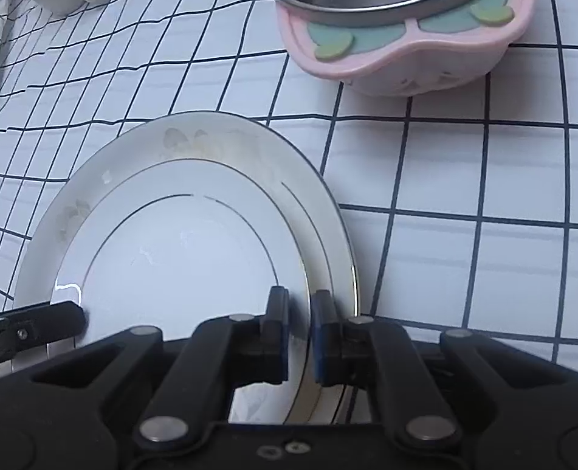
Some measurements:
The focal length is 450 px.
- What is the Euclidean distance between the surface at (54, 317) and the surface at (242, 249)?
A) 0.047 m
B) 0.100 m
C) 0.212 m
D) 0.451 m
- B)
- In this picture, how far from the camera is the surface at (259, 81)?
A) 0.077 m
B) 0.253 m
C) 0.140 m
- B)
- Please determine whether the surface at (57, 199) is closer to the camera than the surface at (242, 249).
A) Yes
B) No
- B)
